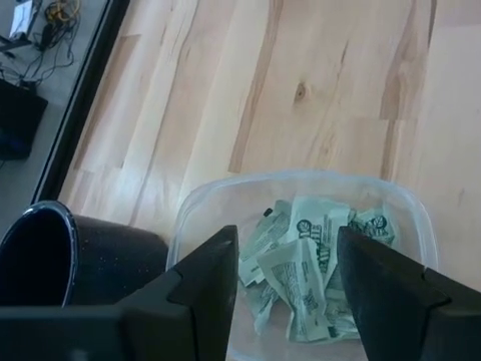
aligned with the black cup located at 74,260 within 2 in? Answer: No.
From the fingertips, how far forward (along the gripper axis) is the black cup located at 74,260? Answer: 59 mm.
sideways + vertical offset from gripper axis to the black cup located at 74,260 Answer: 114 mm left, 47 mm down.
